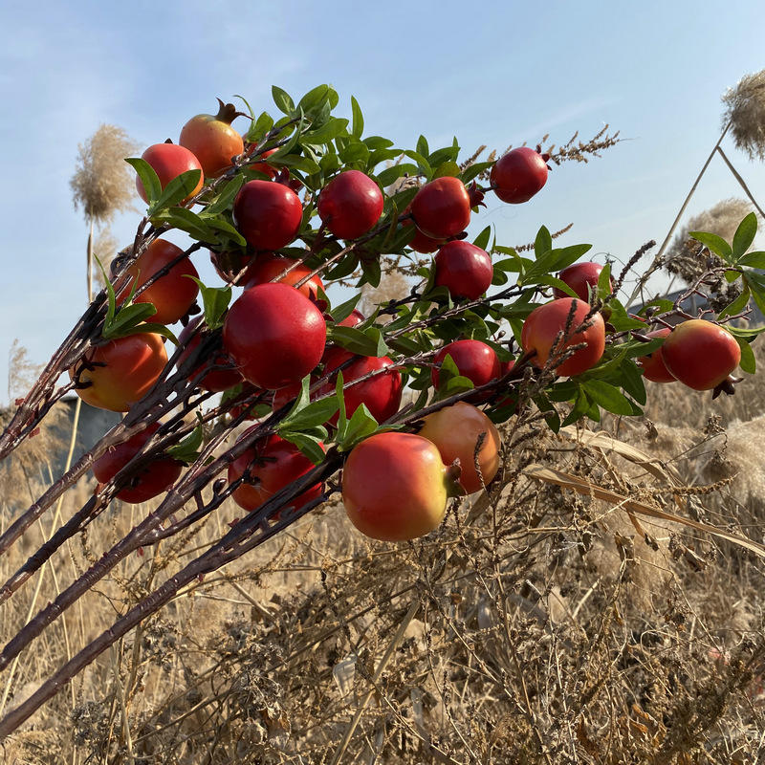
Query: Depth to the small green leaf at (186, 224), please. Tell me briefly.
Result: The distance between the lens and the small green leaf at (186, 224) is 455 mm.
Query: Teleop here, how wide is the ripe pomegranate at (397, 486) so I can set the jaws? Tell me briefly.
Result: The ripe pomegranate at (397, 486) has a width of 49 mm.
Query: the depth at the ripe pomegranate at (397, 486)? Tell me briefly.
Result: Relative to the camera, the ripe pomegranate at (397, 486) sits at a depth of 400 mm.
